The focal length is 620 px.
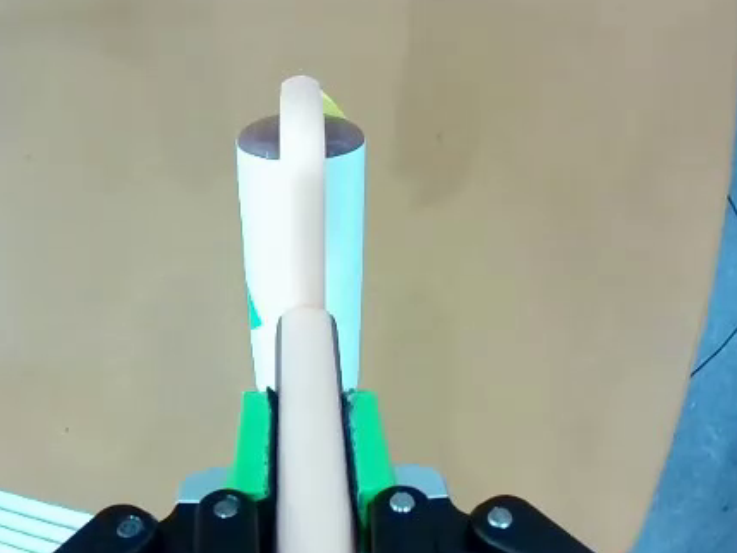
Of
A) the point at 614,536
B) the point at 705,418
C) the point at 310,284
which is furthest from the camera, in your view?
the point at 705,418

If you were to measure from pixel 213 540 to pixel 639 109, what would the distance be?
33.7 centimetres

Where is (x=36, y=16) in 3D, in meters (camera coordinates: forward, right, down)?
(0.350, -0.220, -0.177)

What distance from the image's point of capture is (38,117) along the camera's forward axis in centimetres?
37.0

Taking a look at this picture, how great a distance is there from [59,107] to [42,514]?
0.458 metres

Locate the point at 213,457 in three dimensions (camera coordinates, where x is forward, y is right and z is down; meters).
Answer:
(0.431, -0.112, 0.132)

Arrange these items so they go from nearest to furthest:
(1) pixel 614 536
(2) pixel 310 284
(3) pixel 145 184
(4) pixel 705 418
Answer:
(2) pixel 310 284 < (3) pixel 145 184 < (1) pixel 614 536 < (4) pixel 705 418

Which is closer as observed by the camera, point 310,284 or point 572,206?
point 310,284

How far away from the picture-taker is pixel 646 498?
409 millimetres

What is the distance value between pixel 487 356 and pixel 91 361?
10.93 inches

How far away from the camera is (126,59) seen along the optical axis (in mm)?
356

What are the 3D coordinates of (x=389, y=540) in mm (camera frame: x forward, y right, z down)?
(102, 4, 46)

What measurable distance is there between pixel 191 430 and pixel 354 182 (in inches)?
12.04

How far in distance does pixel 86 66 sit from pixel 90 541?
1.140ft

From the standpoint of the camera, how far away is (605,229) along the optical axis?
36.1 cm

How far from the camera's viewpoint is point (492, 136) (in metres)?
0.351

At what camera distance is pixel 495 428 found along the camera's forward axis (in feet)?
1.326

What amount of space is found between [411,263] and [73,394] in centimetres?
27.2

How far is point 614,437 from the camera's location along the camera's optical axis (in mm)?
399

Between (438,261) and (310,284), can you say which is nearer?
(310,284)

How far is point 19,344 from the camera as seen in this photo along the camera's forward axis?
42.1 cm

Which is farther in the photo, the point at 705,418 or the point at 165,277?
the point at 705,418

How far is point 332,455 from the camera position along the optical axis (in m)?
0.127
